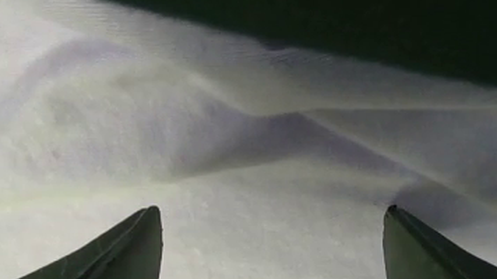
### You're trying to reach the cloth at x=3, y=116. Move left or right?
left

### How far ahead along the tool axis is the cloth at x=3, y=116 from the TCP?
4.2 centimeters

